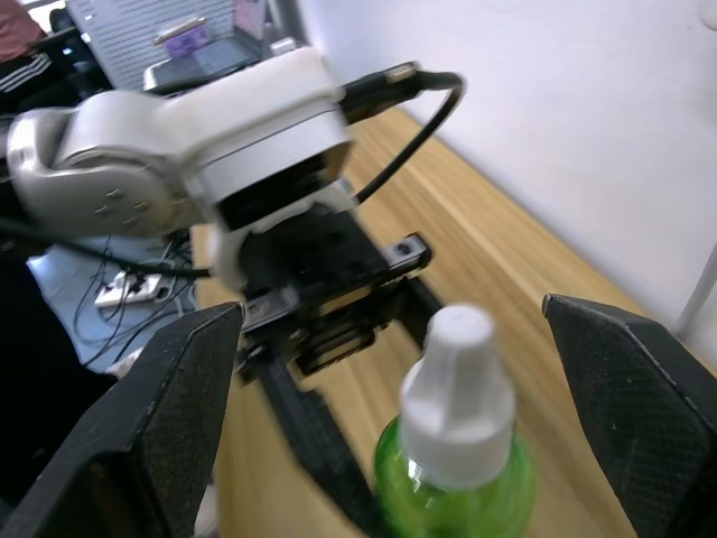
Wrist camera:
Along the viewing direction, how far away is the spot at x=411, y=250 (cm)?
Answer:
16.3 centimeters
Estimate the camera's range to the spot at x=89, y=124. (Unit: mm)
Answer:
179 millimeters
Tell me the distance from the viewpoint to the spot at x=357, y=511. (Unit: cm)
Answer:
11.0 centimeters
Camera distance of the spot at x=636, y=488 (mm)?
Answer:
71 millimeters
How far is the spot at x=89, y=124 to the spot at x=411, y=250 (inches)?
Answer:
5.7 inches
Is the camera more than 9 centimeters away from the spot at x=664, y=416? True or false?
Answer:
false
